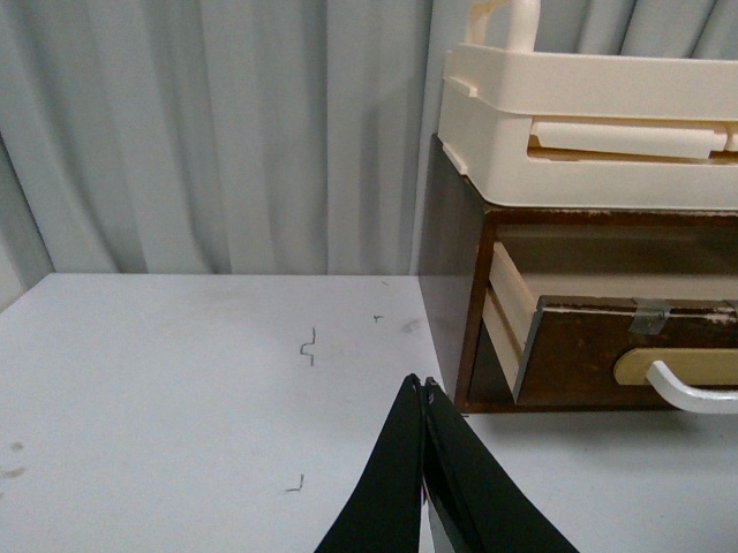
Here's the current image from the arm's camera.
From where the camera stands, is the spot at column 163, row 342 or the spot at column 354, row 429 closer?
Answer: The spot at column 354, row 429
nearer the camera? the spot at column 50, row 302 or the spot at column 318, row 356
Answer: The spot at column 318, row 356
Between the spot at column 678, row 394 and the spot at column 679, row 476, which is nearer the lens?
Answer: The spot at column 678, row 394
